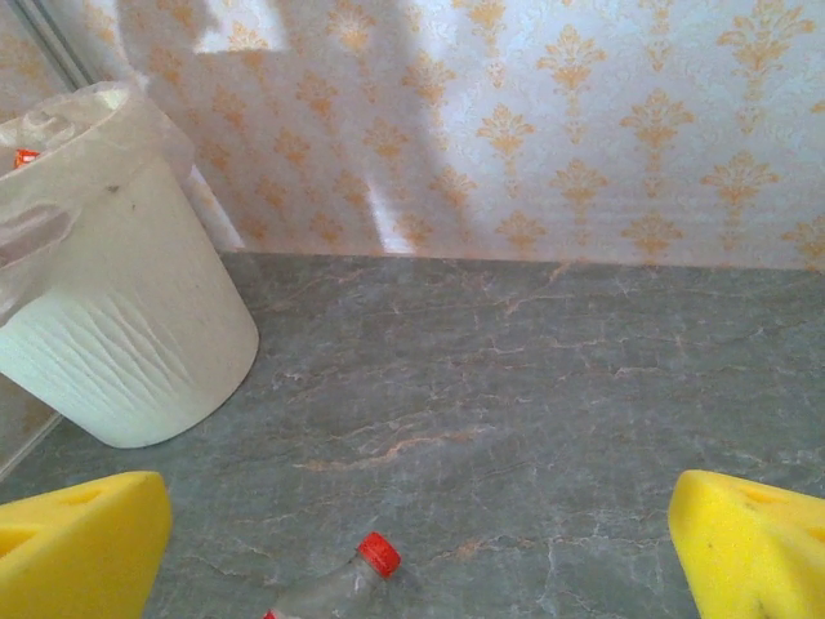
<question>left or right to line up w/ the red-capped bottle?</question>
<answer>Left.</answer>
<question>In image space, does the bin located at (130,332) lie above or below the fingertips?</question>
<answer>Above.</answer>
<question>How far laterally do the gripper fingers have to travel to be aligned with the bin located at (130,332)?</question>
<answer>Left 259 mm.</answer>
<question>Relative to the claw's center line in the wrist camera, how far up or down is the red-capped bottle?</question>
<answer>Down 262 mm.</answer>
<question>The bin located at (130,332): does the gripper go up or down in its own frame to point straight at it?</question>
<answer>Down.</answer>
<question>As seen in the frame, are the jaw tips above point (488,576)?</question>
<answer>Yes.</answer>
